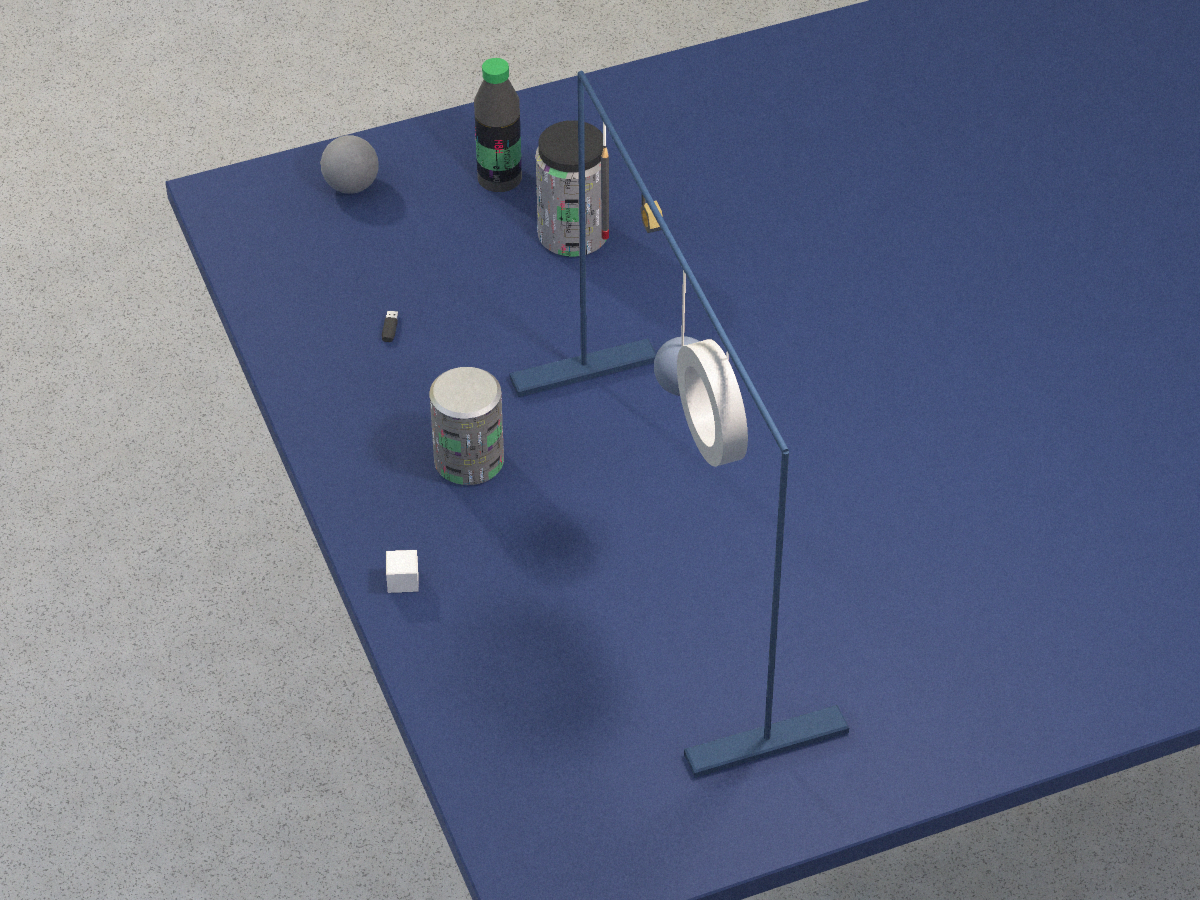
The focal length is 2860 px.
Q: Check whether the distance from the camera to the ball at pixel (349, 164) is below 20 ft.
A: yes
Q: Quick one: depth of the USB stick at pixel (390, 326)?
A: 10.3 ft
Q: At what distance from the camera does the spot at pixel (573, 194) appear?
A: 10.4 ft
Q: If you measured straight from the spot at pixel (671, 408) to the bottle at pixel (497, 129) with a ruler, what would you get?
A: 1.3 ft
